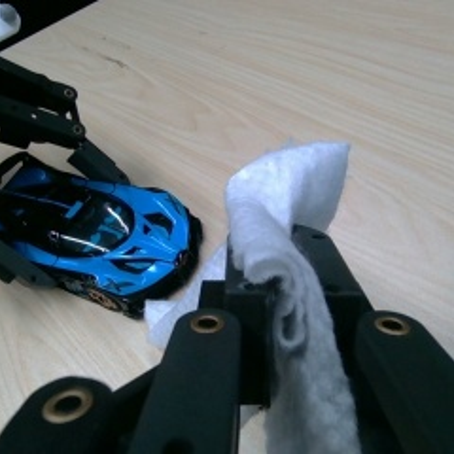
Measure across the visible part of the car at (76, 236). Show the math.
Actual span ≈ 6.3 cm
Edges: (57, 284), (100, 181)
Span in pixels = √((100 - 57)² + (284 - 181)²) = 112 px
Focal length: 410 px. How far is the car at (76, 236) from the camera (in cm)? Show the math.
Distance = focal length × actual span / span in pixels = 410 × 6.3 / 112 = 23.1 cm
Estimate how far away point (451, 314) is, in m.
0.175
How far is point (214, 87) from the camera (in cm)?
33.5
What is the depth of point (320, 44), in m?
0.346
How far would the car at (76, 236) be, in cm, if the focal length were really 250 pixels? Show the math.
Distance = focal length × actual span / span in pixels = 250 × 6.3 / 112 = 14.1 cm
